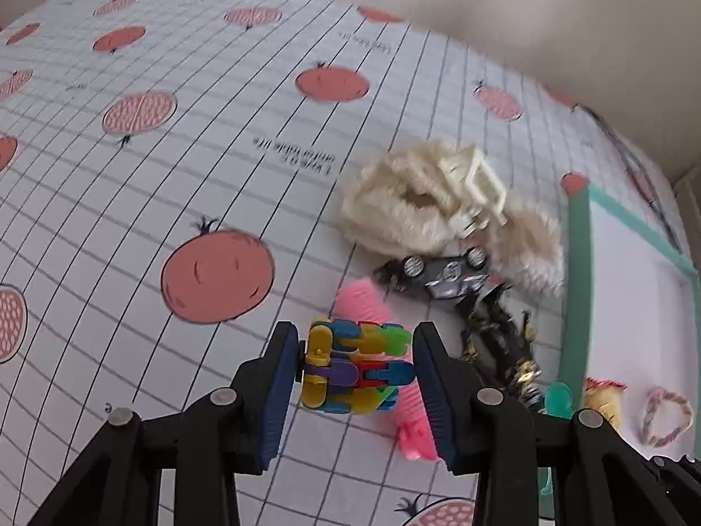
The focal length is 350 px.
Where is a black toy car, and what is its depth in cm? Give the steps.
Position in the image: (440, 276)
Opposite edges: (430, 257), (436, 299)
Apparent span = √((436 − 430)² + (299 − 257)²) = 42 px
Real span ≈ 2.5 cm
Distance = focal length × real span / apparent span = 350 × 2.5 / 42 = 20.8 cm
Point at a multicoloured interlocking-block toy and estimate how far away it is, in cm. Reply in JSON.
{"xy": [348, 376], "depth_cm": 11.3}
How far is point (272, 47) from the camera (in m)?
0.333
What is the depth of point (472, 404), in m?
0.076
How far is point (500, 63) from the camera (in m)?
0.426
